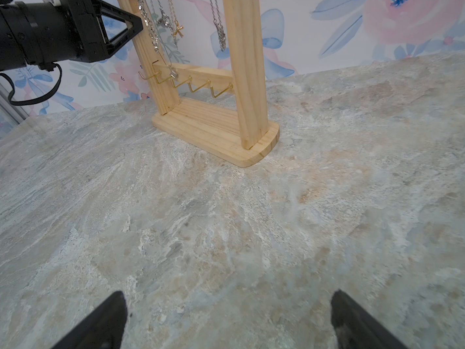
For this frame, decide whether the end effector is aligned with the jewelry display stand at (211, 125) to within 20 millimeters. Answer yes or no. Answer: no
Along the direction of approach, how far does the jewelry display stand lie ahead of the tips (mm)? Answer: ~293 millimeters
